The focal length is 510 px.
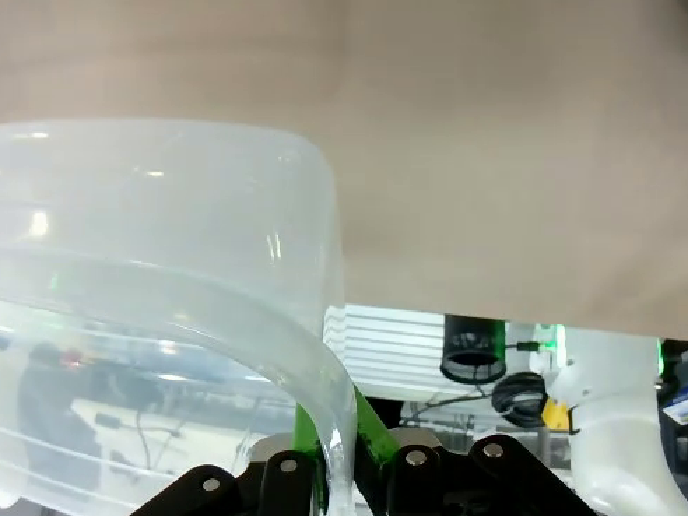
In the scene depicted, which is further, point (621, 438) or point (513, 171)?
point (621, 438)

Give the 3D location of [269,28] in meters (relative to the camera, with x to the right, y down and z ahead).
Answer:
(-0.041, -0.129, 0.262)

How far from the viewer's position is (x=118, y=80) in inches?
11.86

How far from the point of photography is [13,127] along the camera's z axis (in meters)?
0.339

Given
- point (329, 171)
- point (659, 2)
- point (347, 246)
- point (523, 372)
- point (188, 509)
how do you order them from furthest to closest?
point (523, 372)
point (347, 246)
point (329, 171)
point (659, 2)
point (188, 509)

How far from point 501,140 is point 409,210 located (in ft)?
0.281

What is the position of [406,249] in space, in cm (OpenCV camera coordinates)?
(4.7, -0.7, 38.1)

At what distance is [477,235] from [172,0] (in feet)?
0.839

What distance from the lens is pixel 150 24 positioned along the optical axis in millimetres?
267

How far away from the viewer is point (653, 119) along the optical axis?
0.255 m

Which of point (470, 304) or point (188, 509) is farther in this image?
point (470, 304)

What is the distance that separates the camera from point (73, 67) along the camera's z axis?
0.973 feet

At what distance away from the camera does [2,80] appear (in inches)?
12.11

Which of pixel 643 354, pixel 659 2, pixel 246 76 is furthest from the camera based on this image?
pixel 643 354

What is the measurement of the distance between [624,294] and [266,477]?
369 mm

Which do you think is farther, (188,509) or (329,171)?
(329,171)

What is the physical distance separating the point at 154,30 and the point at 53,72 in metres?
0.096

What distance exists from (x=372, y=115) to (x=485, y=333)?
14.64 inches

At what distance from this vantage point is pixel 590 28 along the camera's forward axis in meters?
0.226

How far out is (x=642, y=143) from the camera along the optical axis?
26.9 cm

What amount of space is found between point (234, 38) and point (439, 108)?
0.126m

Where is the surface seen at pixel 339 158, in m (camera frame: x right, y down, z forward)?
(-0.003, -0.065, 0.327)

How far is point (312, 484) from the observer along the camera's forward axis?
98mm
